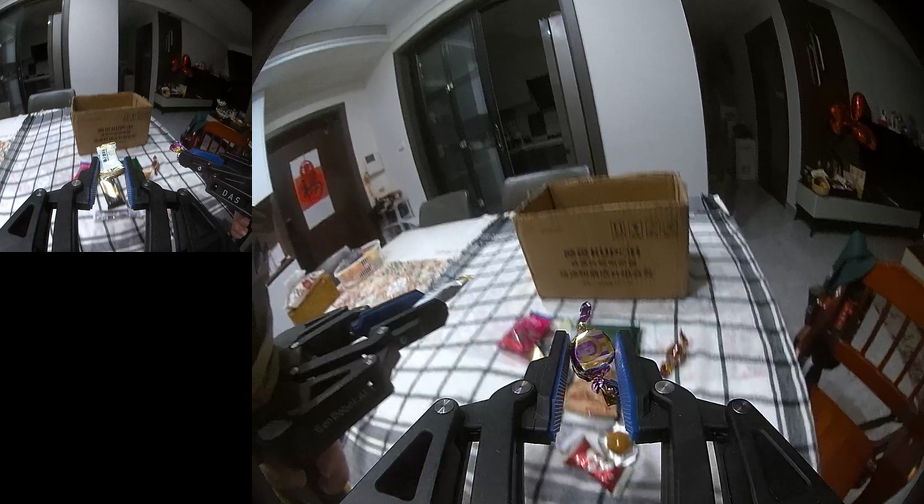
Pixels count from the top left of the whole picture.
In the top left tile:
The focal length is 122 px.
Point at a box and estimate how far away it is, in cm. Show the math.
Position in the image: (111, 121)
Edges: (72, 125), (150, 118)
Span in pixels = √((150 - 72)² + (125 - 118)²) = 78 px
Actual span ≈ 22.7 cm
Distance from the camera = focal length · actual span / span in pixels = 122 · 22.7 / 78 = 35.5 cm
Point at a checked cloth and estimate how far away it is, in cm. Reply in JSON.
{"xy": [43, 153], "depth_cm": 37.7}
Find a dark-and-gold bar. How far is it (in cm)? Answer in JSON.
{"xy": [113, 190], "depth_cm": 25.0}
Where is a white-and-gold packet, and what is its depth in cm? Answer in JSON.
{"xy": [110, 160], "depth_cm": 12.5}
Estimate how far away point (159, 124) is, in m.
0.55
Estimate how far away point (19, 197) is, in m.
0.22
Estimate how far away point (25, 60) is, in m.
2.45
